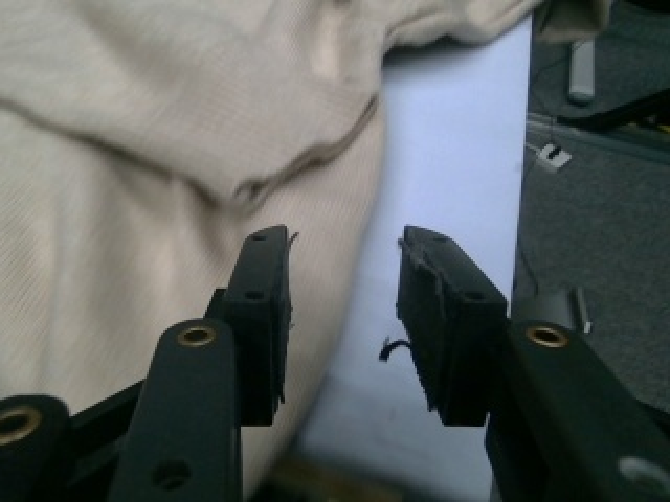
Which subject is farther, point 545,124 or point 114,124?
point 545,124

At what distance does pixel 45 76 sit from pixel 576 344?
0.212 metres

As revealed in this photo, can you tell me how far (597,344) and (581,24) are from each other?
0.800 m

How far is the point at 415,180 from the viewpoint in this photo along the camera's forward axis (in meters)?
0.183

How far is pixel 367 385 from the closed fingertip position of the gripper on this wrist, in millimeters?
57

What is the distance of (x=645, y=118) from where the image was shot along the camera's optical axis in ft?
4.028

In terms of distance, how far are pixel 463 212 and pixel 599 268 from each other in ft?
3.283

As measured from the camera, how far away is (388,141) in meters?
0.196

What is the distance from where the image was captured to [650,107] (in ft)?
3.940

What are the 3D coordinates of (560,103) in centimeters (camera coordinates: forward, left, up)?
(139.1, -66.9, 44.1)

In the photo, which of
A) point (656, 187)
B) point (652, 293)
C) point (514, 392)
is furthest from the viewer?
point (656, 187)

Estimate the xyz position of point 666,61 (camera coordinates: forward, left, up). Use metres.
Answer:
(1.576, -1.106, 0.633)

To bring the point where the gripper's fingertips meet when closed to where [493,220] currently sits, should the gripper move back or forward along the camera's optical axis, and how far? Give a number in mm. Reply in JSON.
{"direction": "forward", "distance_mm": 56}

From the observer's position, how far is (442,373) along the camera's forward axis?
0.082 m

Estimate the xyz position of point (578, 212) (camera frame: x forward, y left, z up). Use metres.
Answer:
(1.118, -0.581, 0.093)

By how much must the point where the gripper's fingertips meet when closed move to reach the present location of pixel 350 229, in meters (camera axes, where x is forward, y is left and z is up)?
(0.055, -0.003, 0.015)

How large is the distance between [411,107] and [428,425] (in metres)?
0.136

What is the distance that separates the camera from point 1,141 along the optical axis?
16.5cm

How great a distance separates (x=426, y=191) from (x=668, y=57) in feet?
6.221

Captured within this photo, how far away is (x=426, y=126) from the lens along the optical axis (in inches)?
7.92

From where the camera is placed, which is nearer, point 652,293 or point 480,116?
point 480,116

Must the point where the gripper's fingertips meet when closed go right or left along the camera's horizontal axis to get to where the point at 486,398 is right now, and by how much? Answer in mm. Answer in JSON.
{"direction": "right", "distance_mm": 24}

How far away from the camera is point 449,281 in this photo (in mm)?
83

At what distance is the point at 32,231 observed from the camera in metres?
0.145

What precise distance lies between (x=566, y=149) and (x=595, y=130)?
0.128m

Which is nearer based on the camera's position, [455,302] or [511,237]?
[455,302]

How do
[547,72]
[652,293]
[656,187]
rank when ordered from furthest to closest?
[547,72], [656,187], [652,293]
